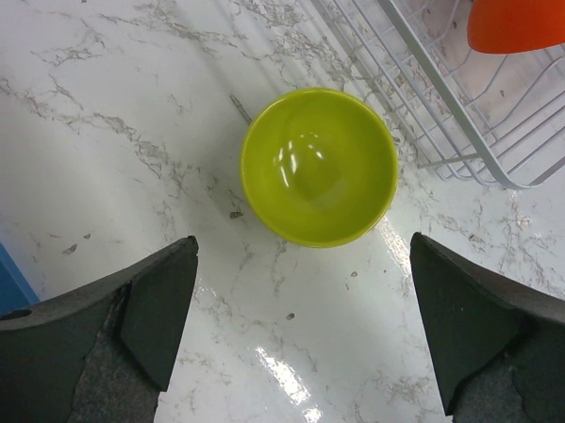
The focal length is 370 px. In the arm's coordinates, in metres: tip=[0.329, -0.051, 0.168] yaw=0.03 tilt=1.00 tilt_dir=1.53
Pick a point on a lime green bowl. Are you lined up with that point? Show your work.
Lime green bowl: pixel (319, 168)
Going straight down, the gripper lands at: (288, 242)
Error right in the image ≈ 0.028 m
Error up in the image ≈ 0.059 m
Image right, in the arm's axes = (cos(yaw), sin(yaw)) = (cos(0.03), sin(0.03)) = (1.000, 0.030)
Image up, in the arm's axes = (-sin(yaw), cos(yaw)) = (-0.030, 1.000)
Move = error right * image right + error up * image up = 0.028 * (1.000, 0.030) + 0.059 * (-0.030, 1.000) = (0.026, 0.060) m
New position = tip + move = (0.329, -0.051) + (0.026, 0.060) = (0.355, 0.009) m
Distance to move = sqrt(0.026^2 + 0.060^2) = 0.065 m
Lined up (within 0.02 m)? 0.065 >= 0.02, so no
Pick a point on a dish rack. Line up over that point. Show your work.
Dish rack: pixel (487, 119)
Going straight down, the gripper lands at: (288, 242)
Error right in the image ≈ 0.188 m
Error up in the image ≈ 0.112 m
Image right, in the arm's axes = (cos(yaw), sin(yaw)) = (cos(0.03), sin(0.03)) = (1.000, 0.030)
Image up, in the arm's axes = (-sin(yaw), cos(yaw)) = (-0.030, 1.000)
Move = error right * image right + error up * image up = 0.188 * (1.000, 0.030) + 0.112 * (-0.030, 1.000) = (0.185, 0.118) m
New position = tip + move = (0.329, -0.051) + (0.185, 0.118) = (0.514, 0.067) m
Distance to move = sqrt(0.185^2 + 0.118^2) = 0.219 m
Lined up before moving (within 0.02 m)? 0.219 >= 0.02, so no
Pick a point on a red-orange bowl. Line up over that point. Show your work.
Red-orange bowl: pixel (524, 10)
Going straight down, the gripper lands at: (288, 242)
Error right in the image ≈ 0.153 m
Error up in the image ≈ 0.149 m
Image right, in the arm's axes = (cos(yaw), sin(yaw)) = (cos(0.03), sin(0.03)) = (1.000, 0.030)
Image up, in the arm's axes = (-sin(yaw), cos(yaw)) = (-0.030, 1.000)
Move = error right * image right + error up * image up = 0.153 * (1.000, 0.030) + 0.149 * (-0.030, 1.000) = (0.149, 0.154) m
New position = tip + move = (0.329, -0.051) + (0.149, 0.154) = (0.478, 0.103) m
Distance to move = sqrt(0.149^2 + 0.154^2) = 0.214 m
Lined up before moving (within 0.02 m)? 0.214 >= 0.02, so no
